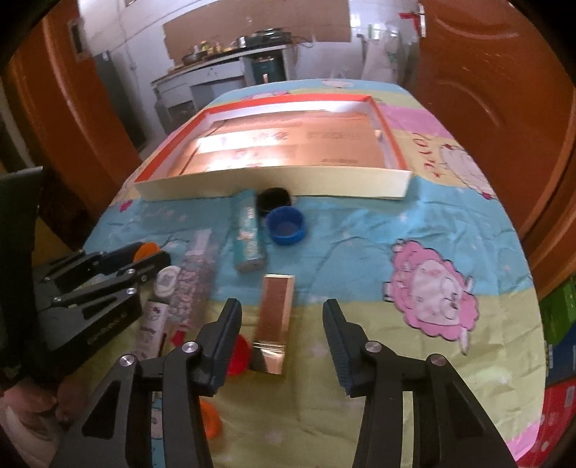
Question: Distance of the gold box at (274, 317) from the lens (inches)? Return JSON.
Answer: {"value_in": 4.7}

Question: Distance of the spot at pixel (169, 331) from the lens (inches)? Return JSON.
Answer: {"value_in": 5.6}

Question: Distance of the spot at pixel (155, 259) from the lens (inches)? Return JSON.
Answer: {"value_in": 6.4}

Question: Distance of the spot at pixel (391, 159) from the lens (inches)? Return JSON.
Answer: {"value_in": 8.2}

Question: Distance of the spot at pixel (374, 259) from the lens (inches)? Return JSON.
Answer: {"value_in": 6.0}

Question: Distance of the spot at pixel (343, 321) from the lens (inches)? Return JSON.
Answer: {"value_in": 3.6}

